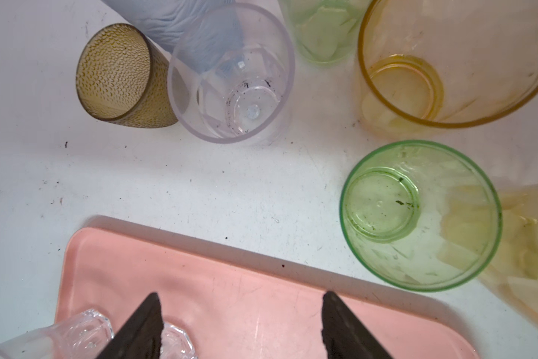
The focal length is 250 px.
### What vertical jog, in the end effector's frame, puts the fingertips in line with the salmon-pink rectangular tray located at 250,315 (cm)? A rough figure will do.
13 centimeters down

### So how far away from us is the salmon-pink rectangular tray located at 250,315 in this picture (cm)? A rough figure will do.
23 centimeters

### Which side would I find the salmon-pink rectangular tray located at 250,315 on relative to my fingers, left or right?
right

